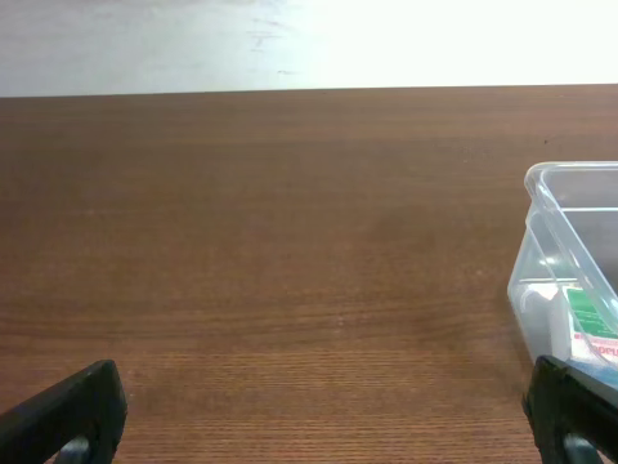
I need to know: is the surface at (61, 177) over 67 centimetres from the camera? no
